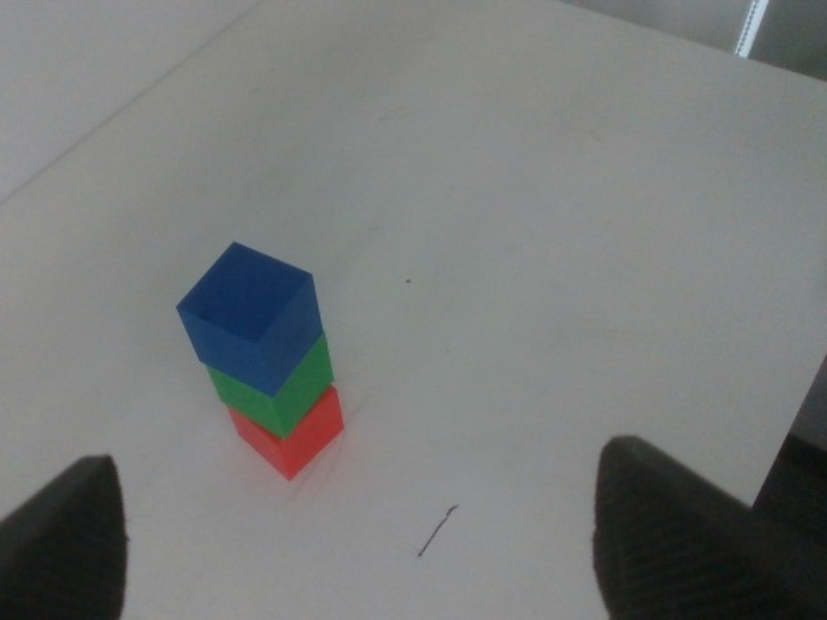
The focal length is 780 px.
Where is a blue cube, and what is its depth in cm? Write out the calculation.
Position in the image: (248, 312)
Edge pixels: (201, 278), (304, 353)
Size in the image = √((304 − 201)² + (353 − 278)²) = 127 px
Physical size ≈ 6.5 cm
Depth = focal length × physical size ÷ size in the image = 780 × 6.5 ÷ 127 = 39.9 cm
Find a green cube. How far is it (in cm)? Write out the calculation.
Position in the image: (279, 410)
Edge pixels: (231, 407), (333, 377)
Size in the image = √((333 − 231)² + (407 − 377)²) = 106 px
Physical size ≈ 6.2 cm
Depth = focal length × physical size ÷ size in the image = 780 × 6.2 ÷ 106 = 45.6 cm
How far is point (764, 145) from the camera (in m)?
0.62
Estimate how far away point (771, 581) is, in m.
0.08
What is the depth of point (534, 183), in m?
0.64
